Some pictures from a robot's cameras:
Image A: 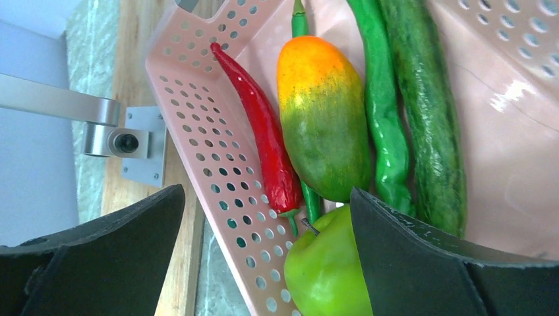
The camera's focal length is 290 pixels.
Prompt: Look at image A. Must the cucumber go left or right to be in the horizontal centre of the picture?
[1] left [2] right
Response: 1

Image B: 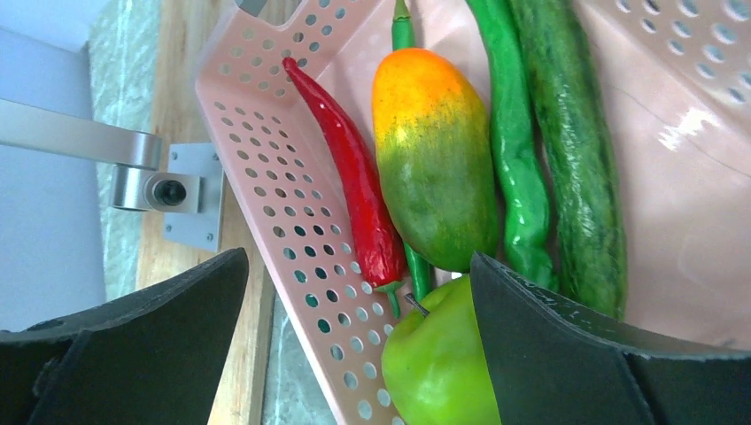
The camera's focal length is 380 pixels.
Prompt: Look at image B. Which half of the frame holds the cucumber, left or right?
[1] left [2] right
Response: 2

